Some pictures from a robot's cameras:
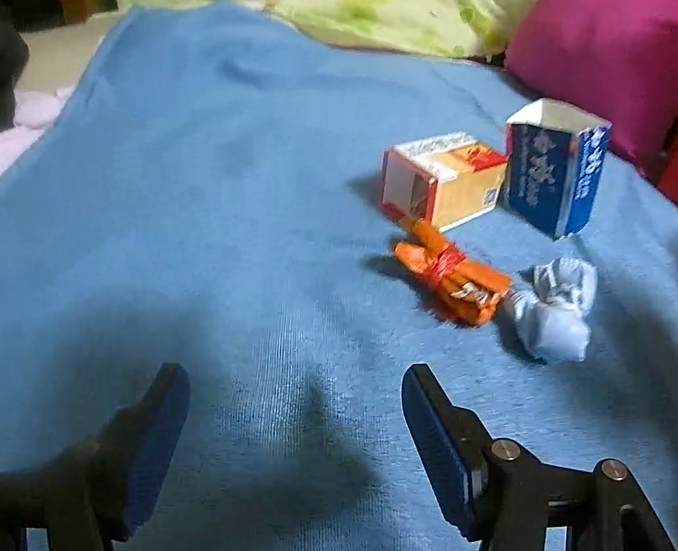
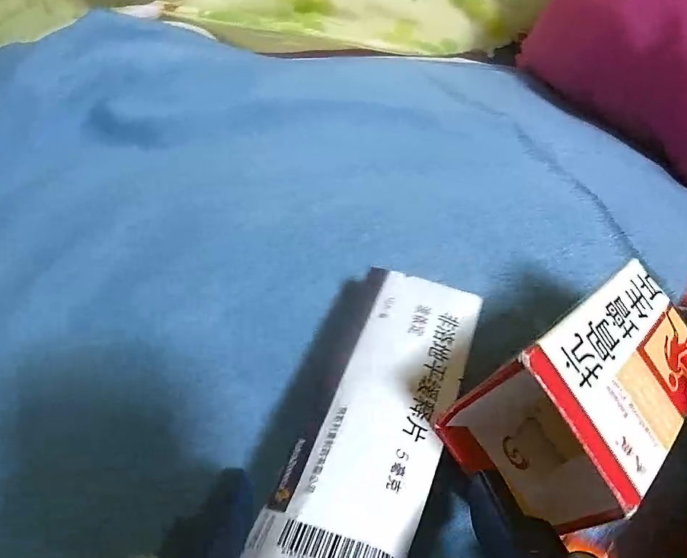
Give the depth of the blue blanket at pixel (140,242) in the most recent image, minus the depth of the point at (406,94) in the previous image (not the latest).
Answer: -23.3 cm
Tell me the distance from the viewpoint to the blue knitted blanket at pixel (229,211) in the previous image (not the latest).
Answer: About 26.6 cm
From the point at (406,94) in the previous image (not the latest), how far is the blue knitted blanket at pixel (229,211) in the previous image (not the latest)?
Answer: About 28.9 cm
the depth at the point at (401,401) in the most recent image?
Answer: About 11.1 cm
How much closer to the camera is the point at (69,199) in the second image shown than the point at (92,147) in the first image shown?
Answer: 8.7 cm
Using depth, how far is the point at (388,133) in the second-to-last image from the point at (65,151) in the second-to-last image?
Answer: About 32.4 cm
